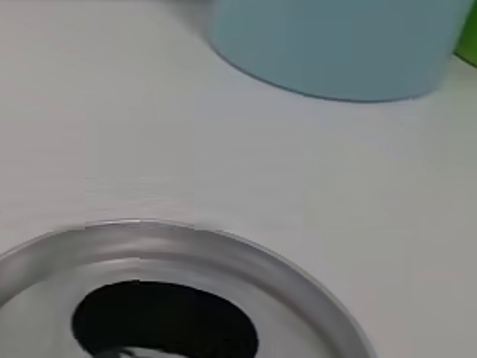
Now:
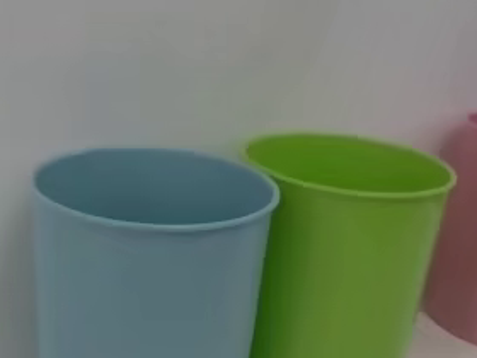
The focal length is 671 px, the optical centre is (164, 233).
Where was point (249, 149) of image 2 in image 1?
out of view
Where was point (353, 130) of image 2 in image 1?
out of view
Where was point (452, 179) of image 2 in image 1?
out of view
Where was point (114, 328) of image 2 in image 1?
out of view
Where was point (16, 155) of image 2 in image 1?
out of view
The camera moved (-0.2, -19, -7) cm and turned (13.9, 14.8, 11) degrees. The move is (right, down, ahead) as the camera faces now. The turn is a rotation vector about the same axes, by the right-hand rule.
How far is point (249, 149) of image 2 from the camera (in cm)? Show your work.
Match in image 1: out of view, so can't triangulate
Estimated depth ≈ 54.2 cm
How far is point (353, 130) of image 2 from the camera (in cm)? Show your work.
Match in image 1: out of view, so can't triangulate
Estimated depth ≈ 63.7 cm
